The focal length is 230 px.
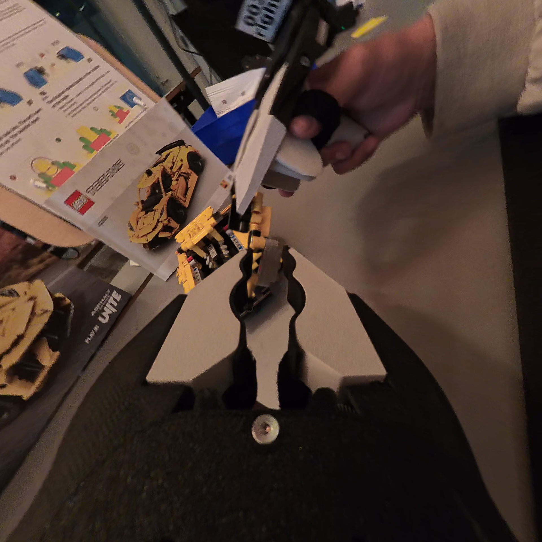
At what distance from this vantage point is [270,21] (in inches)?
7.05

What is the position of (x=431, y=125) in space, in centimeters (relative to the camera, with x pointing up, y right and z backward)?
(13.8, 15.2, -21.6)

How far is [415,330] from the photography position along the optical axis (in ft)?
0.566

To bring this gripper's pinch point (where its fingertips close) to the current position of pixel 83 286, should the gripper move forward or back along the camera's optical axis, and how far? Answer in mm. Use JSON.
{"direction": "forward", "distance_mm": 228}

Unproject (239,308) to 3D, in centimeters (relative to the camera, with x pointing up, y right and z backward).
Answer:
(-1.7, -1.4, -10.2)

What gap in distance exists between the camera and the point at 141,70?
3.506 metres

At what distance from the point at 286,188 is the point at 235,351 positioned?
0.167 meters

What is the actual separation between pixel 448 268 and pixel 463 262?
0.036 ft

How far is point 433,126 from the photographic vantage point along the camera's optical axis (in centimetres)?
21.1

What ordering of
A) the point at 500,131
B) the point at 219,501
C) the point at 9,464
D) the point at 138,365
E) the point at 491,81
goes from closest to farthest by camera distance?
the point at 219,501, the point at 138,365, the point at 491,81, the point at 500,131, the point at 9,464

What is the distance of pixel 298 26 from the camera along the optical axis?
0.151 metres

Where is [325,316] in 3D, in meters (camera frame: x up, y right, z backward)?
(-0.017, 0.020, -0.084)

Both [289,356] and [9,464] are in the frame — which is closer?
[289,356]

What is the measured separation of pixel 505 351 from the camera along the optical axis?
14.2cm

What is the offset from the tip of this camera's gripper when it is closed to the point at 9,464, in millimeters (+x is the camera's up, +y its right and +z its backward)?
(-277, -355, -156)

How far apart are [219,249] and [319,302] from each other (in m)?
0.237

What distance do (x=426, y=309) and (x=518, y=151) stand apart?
16.4 cm

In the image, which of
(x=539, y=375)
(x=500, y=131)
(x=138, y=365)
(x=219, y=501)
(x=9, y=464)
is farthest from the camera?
(x=9, y=464)

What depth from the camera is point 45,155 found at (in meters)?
0.345

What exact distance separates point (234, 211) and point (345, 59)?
0.131m

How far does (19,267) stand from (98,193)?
15.2 centimetres

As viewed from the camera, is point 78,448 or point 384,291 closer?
point 78,448

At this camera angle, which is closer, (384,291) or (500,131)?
(384,291)

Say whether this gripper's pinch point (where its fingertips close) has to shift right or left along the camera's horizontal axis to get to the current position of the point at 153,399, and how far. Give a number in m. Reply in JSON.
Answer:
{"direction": "left", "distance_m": 0.030}

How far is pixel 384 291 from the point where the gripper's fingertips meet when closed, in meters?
0.116

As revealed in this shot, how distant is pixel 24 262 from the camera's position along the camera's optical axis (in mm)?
328

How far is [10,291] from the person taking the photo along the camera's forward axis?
0.316m
